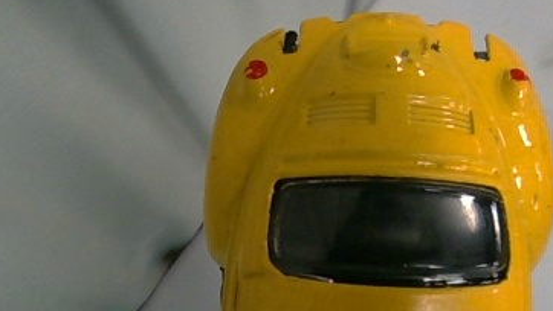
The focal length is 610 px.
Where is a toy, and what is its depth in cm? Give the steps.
Pixel: (379, 183)
Edge pixels: (223, 302), (529, 302)
Span in the image = 529 − 223 = 306 px
Real span ≈ 3.6 cm
Depth = focal length × real span ÷ span in the image = 610 × 3.6 ÷ 306 = 7.2 cm
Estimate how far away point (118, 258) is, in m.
0.31
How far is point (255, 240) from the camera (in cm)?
7.1
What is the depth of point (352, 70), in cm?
7.4
